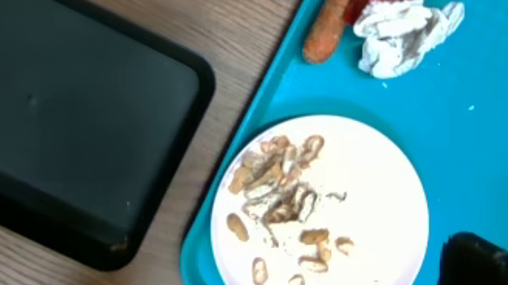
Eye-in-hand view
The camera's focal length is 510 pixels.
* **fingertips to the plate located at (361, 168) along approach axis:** 0.283 m.
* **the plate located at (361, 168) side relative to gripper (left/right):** Right.
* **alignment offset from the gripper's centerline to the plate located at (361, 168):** 0.137 m right; 0.191 m down.
